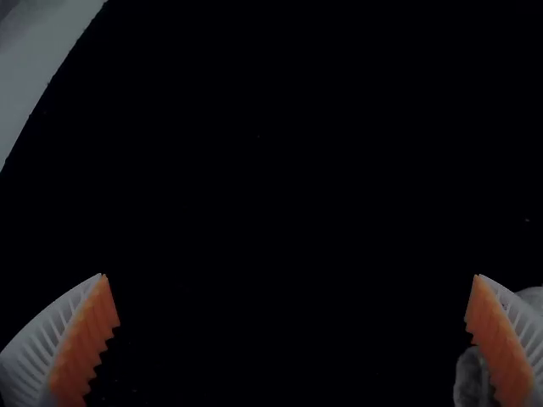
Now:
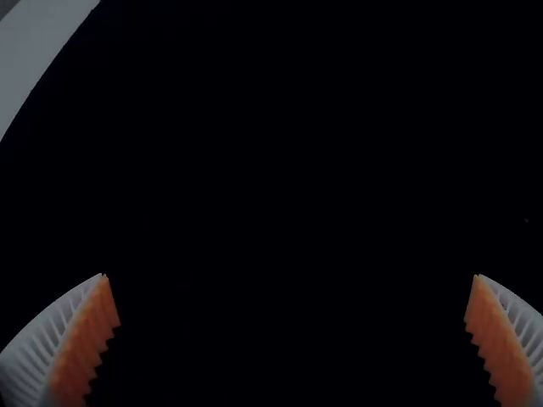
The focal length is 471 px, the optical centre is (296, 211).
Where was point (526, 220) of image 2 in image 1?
[524, 222]
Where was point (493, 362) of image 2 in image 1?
on the gripper
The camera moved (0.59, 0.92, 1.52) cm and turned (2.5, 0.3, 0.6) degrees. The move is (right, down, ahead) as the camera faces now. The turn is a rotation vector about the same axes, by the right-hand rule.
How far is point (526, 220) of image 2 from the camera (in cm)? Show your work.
In image 1: (524, 222)
Lens distortion: too large to triangulate
Estimated depth ≈ 20.1 cm
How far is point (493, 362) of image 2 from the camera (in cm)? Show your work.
In image 1: it moves with the camera, so can't triangulate
Estimated depth ≈ 10.2 cm
